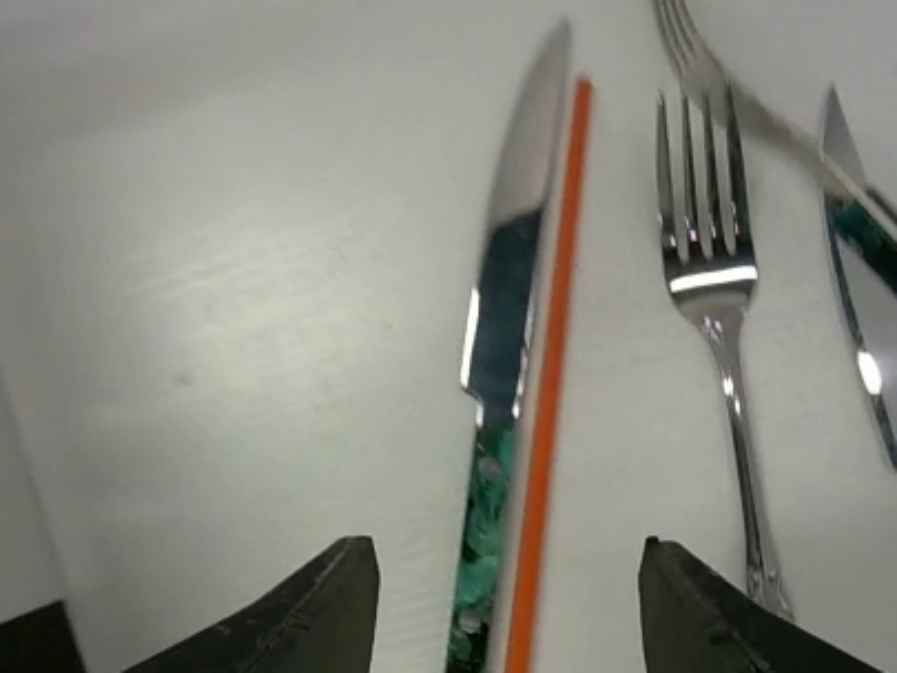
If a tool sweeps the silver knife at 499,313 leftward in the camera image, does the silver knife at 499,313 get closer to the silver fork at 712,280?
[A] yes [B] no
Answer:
B
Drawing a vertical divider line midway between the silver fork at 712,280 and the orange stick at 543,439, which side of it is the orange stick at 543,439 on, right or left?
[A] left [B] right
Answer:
A
